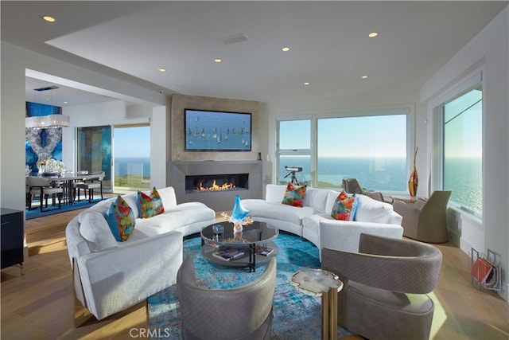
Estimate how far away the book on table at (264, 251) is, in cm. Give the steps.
Endpoints: (255, 248), (273, 251)
Actual span ≈ 22.7 cm
Apparent span = √((273 - 255)² + (251 - 248)²) = 18 px
Focal length ≈ 270 px
Distance = focal length × actual span / apparent span = 270 × 22.7 / 18 = 340.5 cm
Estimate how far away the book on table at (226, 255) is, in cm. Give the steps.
Endpoints: (212, 254), (244, 254)
Actual span ≈ 38.4 cm
Apparent span = 244 - 212 = 32 px
Distance = focal length × actual span / apparent span = 270 × 38.4 / 32 = 324.0 cm
